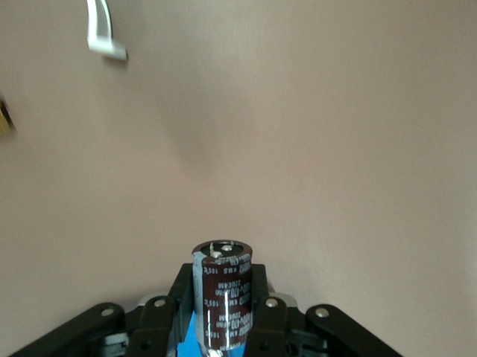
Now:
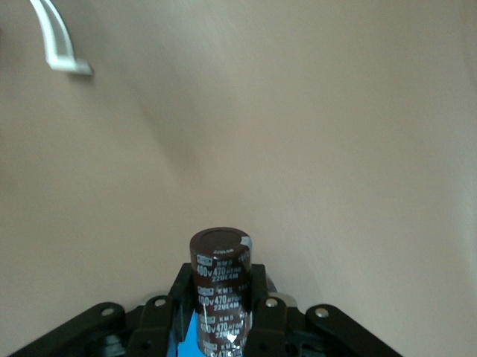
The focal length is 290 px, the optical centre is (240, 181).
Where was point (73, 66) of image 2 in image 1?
[110, 48]
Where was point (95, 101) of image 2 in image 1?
[125, 86]
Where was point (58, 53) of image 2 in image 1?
[98, 34]
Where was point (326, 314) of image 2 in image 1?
on the gripper
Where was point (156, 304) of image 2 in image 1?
on the gripper
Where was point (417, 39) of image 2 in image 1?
[448, 68]
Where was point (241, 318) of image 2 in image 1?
moved
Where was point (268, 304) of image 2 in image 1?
on the gripper
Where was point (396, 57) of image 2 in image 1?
[425, 82]
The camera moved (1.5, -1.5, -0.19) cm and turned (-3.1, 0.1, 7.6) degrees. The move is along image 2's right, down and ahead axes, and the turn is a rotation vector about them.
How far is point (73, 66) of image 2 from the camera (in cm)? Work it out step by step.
Same point in image 1: (110, 48)
Lens distortion: small
Without the rotation = (110, 48) rotated by (3.1, -0.1, -7.6) degrees = (88, 48)
Shift in y = 48 - 66 = -18 px
Pixels from centre = 48 - 181 = -133 px
Depth = (focal length * move down - pixels from centre * move ahead) / shift = (290 * (-1.5) - (-133) * (-0.19)) / (-18) = (-435 - 25.27) / (-18) = -460.27 / (-18) = 25.6 cm
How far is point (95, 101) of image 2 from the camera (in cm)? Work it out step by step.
Same point in image 1: (125, 86)
Lens distortion: small
Without the rotation = (125, 86) rotated by (3.1, -0.1, -7.6) degrees = (110, 85)
Shift in y = 85 - 101 = -16 px
Pixels from centre = 85 - 181 = -96 px
Depth = (focal length * move down - pixels from centre * move ahead) / shift = (290 * (-1.5) - (-96) * (-0.19)) / (-16) = (-435 - 18.24) / (-16) = -453.24 / (-16) = 28.3 cm
